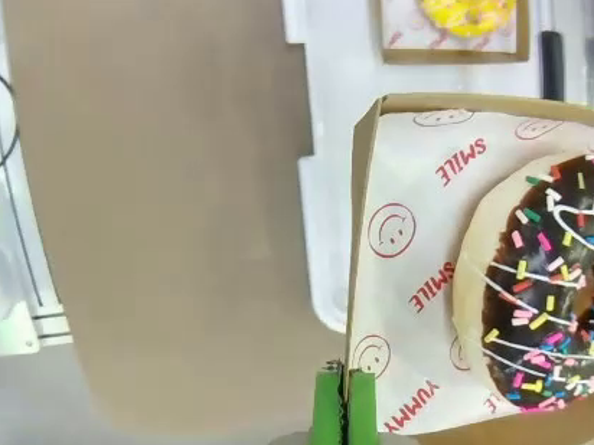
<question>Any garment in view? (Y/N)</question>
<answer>N</answer>
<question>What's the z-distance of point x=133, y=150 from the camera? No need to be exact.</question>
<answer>46cm</answer>
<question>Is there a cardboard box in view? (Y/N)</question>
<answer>Y</answer>
